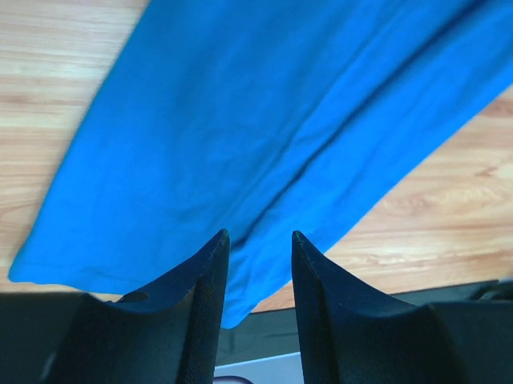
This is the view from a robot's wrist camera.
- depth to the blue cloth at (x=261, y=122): 20.3 centimeters.
